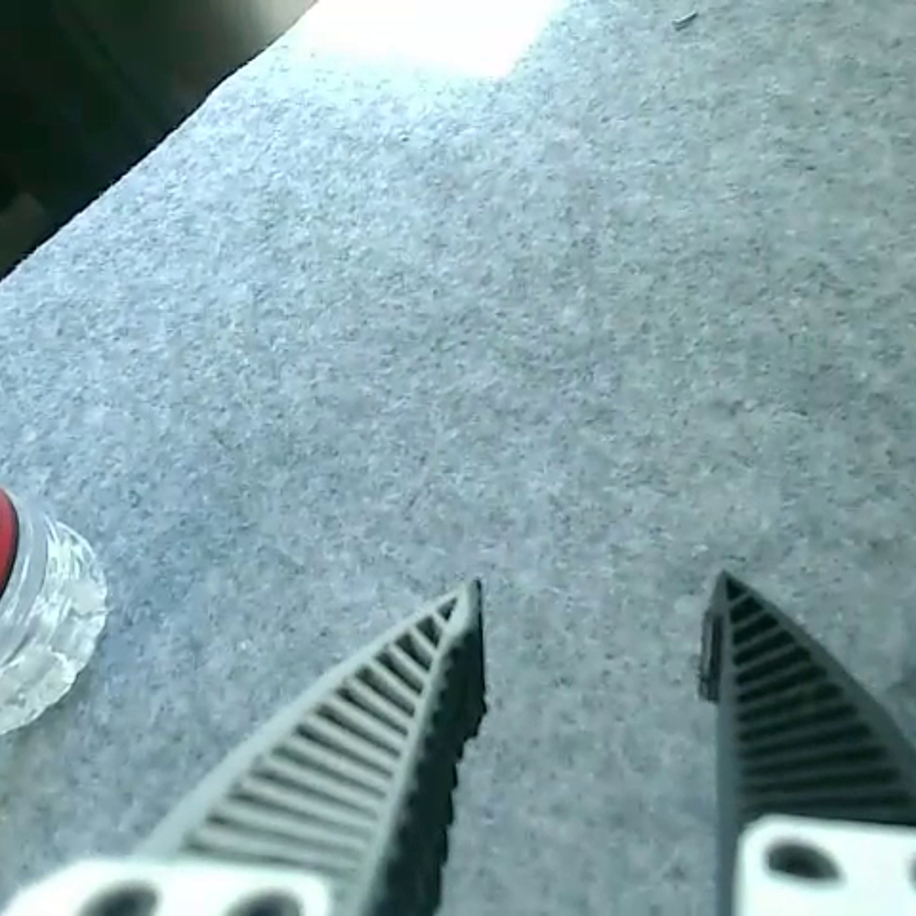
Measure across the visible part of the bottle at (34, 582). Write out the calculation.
Physical size ≈ 5.6 cm
Opposite edges: (34, 502), (34, 720)
Apparent size = 720 − 502 = 218 px
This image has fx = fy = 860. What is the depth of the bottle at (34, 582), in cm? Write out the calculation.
Depth = focal length × physical size ÷ apparent size = 860 × 5.6 ÷ 218 = 22.1 cm
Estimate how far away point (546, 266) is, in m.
0.26
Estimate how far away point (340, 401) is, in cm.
25.2
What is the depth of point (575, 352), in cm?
23.5
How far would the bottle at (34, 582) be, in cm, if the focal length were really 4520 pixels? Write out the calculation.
Depth = focal length × physical size ÷ apparent size = 4520 × 5.6 ÷ 218 = 116.1 cm
